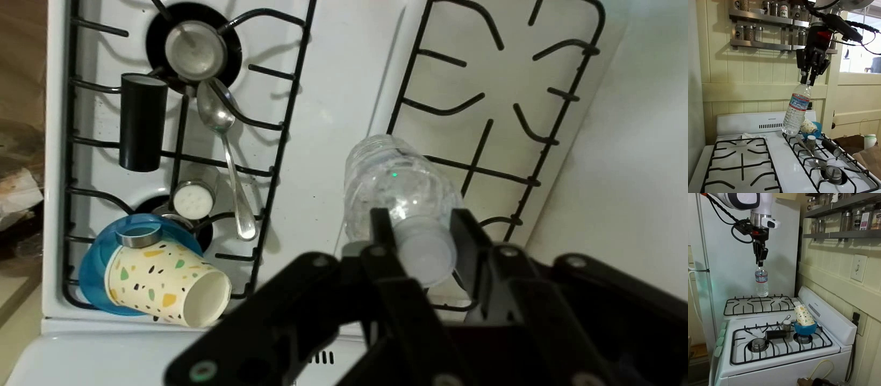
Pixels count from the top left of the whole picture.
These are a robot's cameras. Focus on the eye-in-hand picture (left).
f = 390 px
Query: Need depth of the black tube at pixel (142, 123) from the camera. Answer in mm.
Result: roughly 388 mm
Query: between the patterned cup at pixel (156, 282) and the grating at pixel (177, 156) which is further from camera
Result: the grating
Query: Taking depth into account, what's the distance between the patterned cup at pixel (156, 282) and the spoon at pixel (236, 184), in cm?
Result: roughly 13.6 cm
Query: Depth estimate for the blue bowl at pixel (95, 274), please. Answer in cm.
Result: roughly 42.2 cm
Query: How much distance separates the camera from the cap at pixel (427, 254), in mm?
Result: roughly 161 mm
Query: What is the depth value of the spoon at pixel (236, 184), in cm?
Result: roughly 46.2 cm
